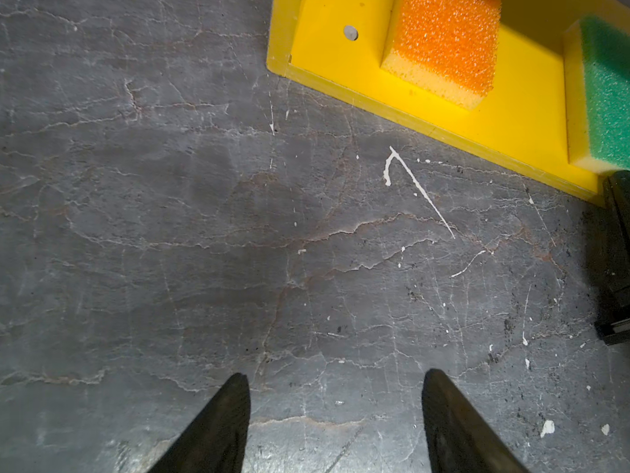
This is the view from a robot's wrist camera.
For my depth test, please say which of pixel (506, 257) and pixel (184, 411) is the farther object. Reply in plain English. The more distant is pixel (506, 257).
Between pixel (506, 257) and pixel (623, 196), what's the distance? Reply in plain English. Straight line: 9.1 cm.
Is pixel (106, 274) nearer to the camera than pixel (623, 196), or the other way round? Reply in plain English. Pixel (106, 274) is nearer the lens.
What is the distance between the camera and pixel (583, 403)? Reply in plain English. Maybe 19.5 cm.
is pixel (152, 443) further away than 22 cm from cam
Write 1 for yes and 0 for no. 0
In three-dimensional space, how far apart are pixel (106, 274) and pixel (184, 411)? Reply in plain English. roughly 6.8 cm
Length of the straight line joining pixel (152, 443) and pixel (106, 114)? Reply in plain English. 14.6 cm
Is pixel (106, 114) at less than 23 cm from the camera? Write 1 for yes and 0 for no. 1
